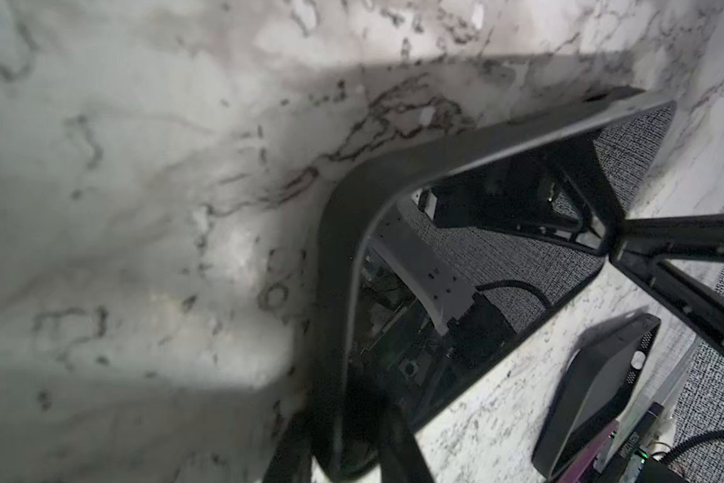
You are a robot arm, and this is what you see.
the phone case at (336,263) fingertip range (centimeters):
4.2
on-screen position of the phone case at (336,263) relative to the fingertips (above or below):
above
